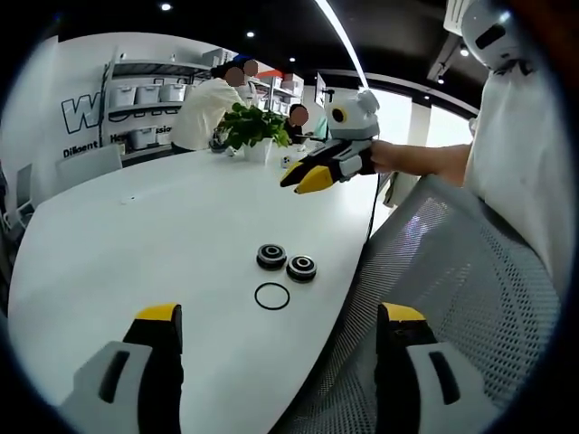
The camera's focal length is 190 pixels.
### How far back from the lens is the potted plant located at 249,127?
81.2 cm.

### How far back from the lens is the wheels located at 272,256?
26.9 cm.

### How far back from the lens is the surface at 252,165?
85.0 cm.

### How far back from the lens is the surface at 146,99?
136.6 cm.

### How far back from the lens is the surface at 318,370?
14.9 cm.

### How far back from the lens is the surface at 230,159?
95.2 cm.

